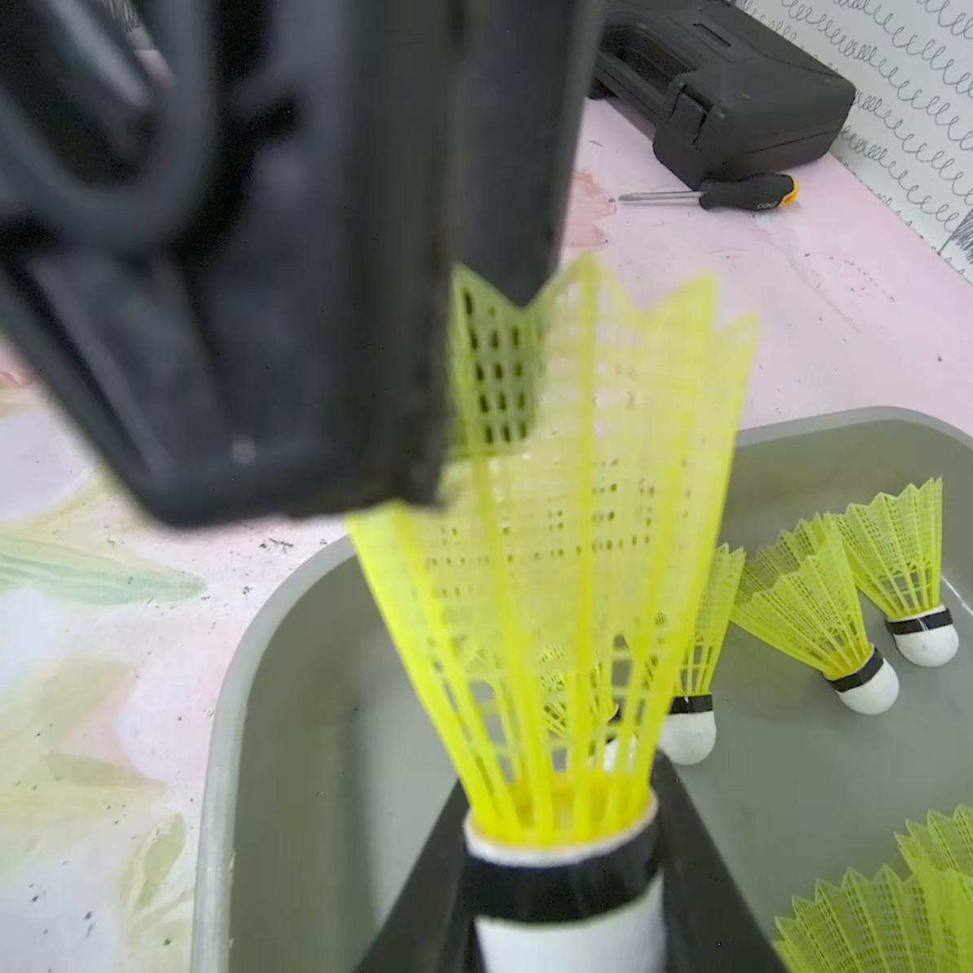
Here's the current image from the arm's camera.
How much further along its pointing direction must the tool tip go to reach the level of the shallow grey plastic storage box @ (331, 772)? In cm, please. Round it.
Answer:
7
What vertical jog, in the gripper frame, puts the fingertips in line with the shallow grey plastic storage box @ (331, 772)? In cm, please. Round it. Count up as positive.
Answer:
-9
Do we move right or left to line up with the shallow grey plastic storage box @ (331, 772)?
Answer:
left
